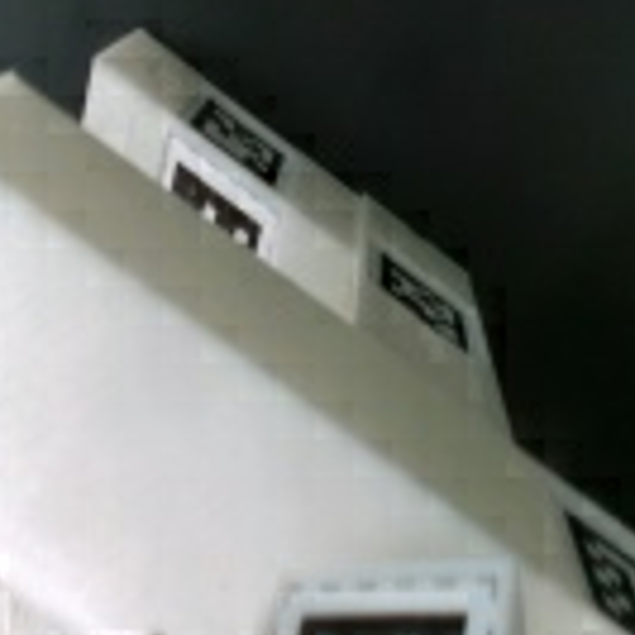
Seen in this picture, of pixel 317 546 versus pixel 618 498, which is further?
pixel 618 498

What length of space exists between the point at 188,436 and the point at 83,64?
0.366 ft

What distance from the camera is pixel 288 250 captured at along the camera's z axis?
0.537 ft

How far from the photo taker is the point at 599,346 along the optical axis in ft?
0.633

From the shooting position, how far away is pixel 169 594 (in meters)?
0.100

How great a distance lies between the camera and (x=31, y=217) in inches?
3.77

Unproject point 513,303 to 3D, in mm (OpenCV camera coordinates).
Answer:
(51, -2, 193)

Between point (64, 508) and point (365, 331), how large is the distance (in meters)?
0.048

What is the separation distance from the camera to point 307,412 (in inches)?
3.78

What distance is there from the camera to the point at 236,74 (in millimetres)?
189

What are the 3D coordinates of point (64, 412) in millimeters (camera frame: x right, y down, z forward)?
(-32, 7, 98)

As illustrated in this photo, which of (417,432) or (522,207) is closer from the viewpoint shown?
(417,432)

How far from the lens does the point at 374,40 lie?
0.607 ft

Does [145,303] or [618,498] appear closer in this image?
[145,303]

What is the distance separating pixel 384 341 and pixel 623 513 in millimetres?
103

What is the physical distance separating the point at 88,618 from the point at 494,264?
0.121 m

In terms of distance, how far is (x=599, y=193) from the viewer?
187mm

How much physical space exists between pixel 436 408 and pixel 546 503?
1.9 cm

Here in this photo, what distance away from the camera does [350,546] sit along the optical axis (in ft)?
0.319

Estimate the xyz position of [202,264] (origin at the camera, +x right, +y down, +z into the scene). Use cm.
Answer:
(-1.6, -0.4, 10.8)

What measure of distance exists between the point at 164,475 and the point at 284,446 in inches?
0.61
